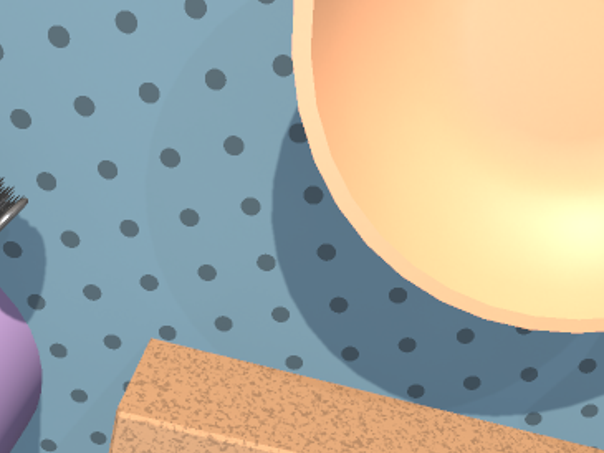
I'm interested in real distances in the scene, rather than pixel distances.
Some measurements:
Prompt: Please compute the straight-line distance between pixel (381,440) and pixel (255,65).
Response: 3.4 in

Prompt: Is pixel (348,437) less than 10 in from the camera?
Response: Yes

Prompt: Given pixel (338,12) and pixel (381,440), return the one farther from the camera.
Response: Pixel (381,440)

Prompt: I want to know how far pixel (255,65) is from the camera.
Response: 5.4 in

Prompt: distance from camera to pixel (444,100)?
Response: 5.3 in

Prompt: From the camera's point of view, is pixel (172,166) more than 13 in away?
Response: No

